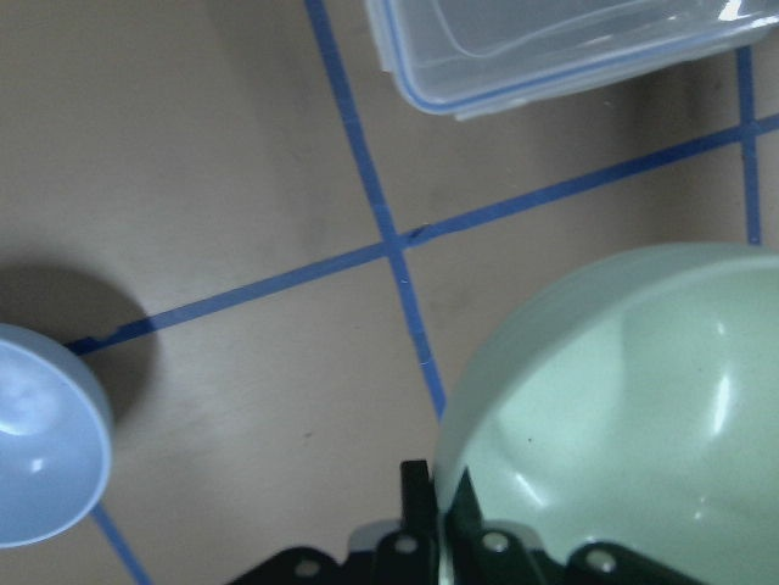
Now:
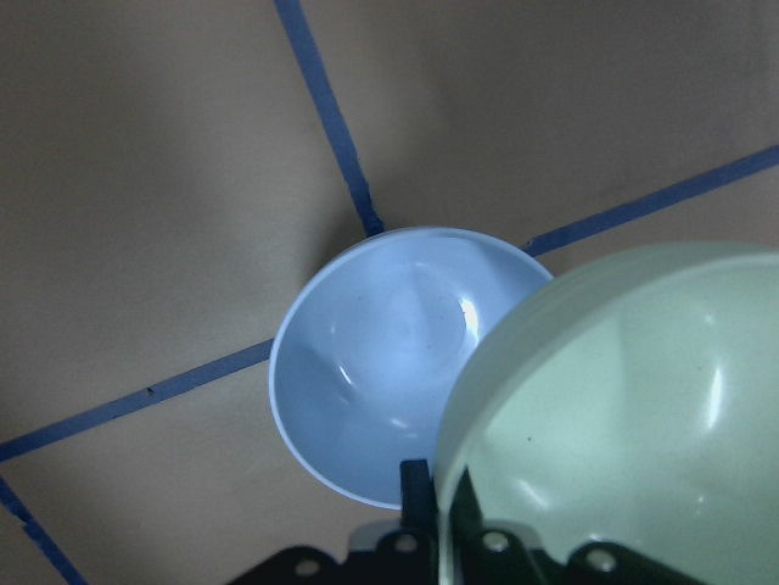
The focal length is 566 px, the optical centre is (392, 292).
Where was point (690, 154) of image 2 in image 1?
[268, 263]
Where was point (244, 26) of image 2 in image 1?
out of view
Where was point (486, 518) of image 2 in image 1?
moved
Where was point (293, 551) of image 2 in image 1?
on the gripper
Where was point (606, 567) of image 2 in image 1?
on the gripper
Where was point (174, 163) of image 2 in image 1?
out of view
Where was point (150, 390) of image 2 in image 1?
out of view
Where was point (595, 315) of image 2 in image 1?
moved
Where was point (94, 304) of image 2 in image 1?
out of view
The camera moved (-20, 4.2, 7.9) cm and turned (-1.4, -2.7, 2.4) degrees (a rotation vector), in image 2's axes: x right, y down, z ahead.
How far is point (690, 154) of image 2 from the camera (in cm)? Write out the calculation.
Match in image 1: (268, 263)
Lens distortion: small
Corrected for the turn = (268, 263) rotated by (1.4, 2.7, -2.4) degrees = (294, 254)
Parallax in x = 294 - 690 = -396 px
Pixels from centre = 294 - 392 = -98 px
Depth = (focal length · move right - pixels from centre · move ahead) / parallax = (566 · (-20) - (-98) · 7.9) / (-396) = (-11320 - (-774.2)) / (-396) = -10545.8 / (-396) = 26.6 cm
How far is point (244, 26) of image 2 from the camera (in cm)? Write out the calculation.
Match in image 1: out of view, so can't triangulate
Estimated depth ≈ 22.8 cm
